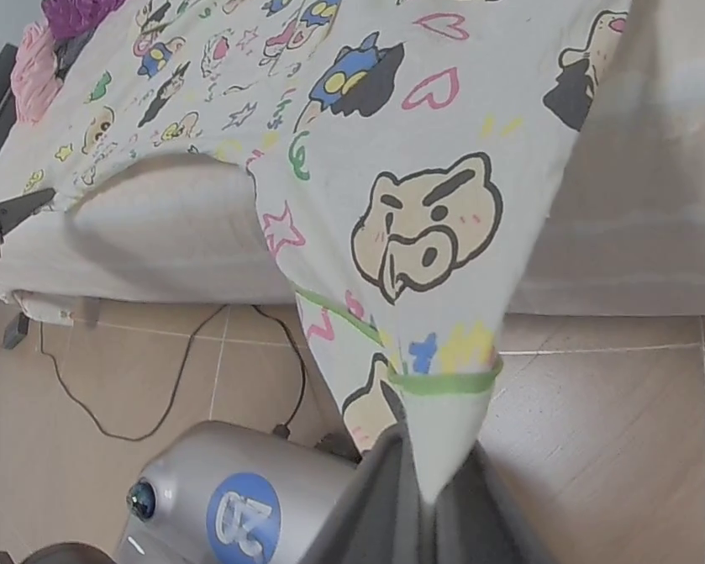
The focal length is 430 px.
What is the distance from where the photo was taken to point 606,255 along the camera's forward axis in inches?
8.77

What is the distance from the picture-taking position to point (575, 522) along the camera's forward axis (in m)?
0.44

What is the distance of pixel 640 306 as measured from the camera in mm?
276

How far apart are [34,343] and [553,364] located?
1.78 metres

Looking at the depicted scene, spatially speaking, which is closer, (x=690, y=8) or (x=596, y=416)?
(x=690, y=8)

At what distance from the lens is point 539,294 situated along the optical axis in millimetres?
292

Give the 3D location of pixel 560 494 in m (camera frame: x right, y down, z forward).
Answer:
(0.234, 0.259, 0.460)

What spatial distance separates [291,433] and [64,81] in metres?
0.77

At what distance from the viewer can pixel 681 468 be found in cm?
38.8

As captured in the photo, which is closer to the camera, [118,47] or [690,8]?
[690,8]

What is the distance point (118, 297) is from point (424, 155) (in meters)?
0.61

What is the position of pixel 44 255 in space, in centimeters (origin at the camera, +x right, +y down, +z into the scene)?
(-43.4, -2.2, 55.3)

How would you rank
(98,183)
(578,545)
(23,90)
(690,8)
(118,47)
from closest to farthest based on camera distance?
(690,8), (98,183), (578,545), (118,47), (23,90)

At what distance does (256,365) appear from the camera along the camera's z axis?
0.80 m

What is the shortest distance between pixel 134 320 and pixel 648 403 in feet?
3.64

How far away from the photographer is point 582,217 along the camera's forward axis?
19.5 cm

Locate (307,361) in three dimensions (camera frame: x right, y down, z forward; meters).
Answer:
(-0.077, 0.134, 0.740)

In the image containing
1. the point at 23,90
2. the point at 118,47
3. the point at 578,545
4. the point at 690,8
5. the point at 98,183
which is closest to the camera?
the point at 690,8

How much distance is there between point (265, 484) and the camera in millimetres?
401

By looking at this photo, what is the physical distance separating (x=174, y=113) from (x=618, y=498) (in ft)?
1.90

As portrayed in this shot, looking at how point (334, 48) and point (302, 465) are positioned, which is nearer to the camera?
point (334, 48)

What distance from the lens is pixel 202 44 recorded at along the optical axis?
1.045 feet

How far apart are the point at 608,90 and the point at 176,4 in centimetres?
46.1
